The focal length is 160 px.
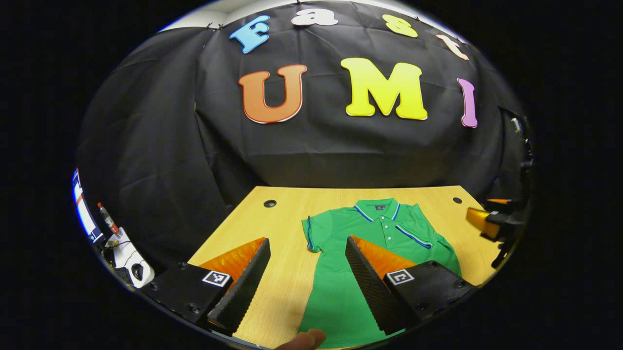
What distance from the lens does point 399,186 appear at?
1.900 feet

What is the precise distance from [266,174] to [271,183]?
54 millimetres

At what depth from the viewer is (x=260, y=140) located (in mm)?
592

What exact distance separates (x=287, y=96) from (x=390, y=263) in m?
0.599

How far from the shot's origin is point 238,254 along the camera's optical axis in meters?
0.104

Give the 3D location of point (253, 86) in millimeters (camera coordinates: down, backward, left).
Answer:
(-424, -490, 226)

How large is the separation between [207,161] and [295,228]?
558mm

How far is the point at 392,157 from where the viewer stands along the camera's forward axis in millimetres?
528

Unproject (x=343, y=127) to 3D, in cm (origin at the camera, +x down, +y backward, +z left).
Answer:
(-21.1, -51.6, -12.1)

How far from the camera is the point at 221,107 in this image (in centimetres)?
52.5

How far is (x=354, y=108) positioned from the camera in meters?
0.476

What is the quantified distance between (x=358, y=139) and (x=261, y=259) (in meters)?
0.526

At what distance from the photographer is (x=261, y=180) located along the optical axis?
2.275 ft

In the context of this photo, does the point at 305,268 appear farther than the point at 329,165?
No

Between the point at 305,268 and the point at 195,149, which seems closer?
the point at 305,268

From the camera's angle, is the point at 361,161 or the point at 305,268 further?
the point at 361,161

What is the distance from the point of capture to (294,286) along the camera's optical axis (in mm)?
232
